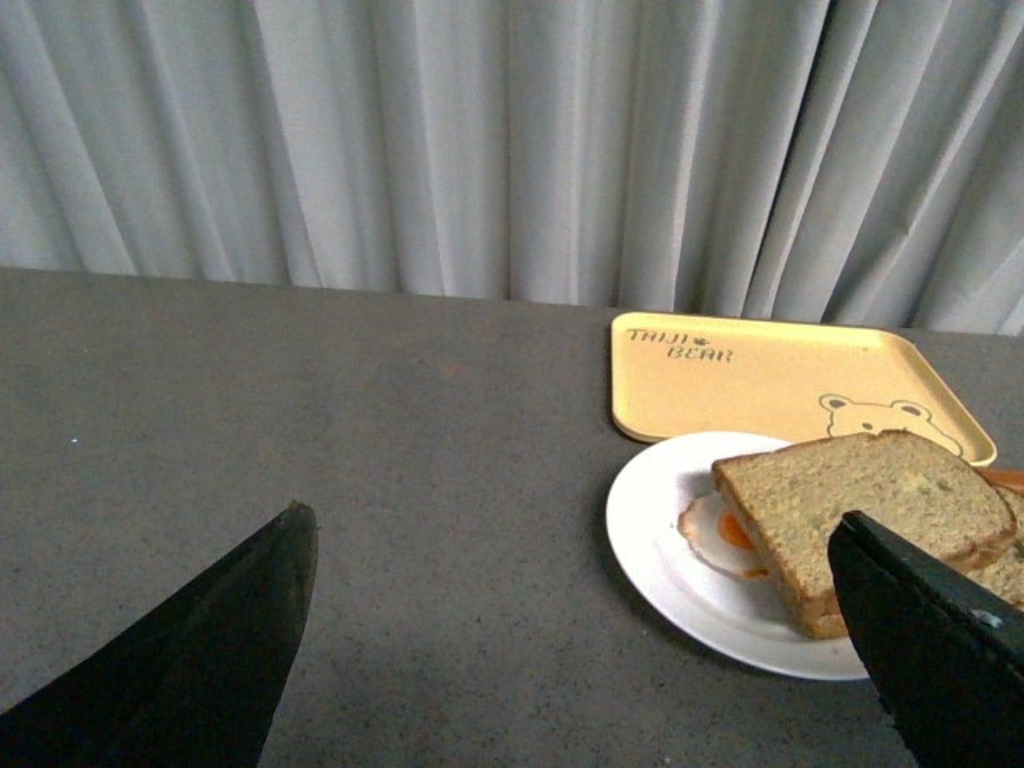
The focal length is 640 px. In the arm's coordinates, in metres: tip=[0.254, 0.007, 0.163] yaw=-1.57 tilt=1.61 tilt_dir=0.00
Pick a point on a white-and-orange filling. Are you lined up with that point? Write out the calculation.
White-and-orange filling: at (728, 530)
Going straight down, the gripper lands: below the picture
Error right in the picture: about 0.139 m
Error up in the picture: about 0.242 m
Picture right, in the arm's axes = (cos(yaw), sin(yaw)) = (cos(-1.57), sin(-1.57)) = (0.001, -1.000)
Picture up, in the arm's axes = (-sin(yaw), cos(yaw)) = (1.000, 0.001)
Move = error right * picture right + error up * picture up = 0.139 * (0.001, -1.000) + 0.242 * (1.000, 0.001) = (0.242, -0.139) m
Goal = tip + move = (0.254, 0.007) + (0.242, -0.139) = (0.496, -0.132) m
Length of the move = sqrt(0.242^2 + (-0.139)^2) = 0.279 m
Lined up (within 0.02 m)? 0.279 >= 0.02, so no
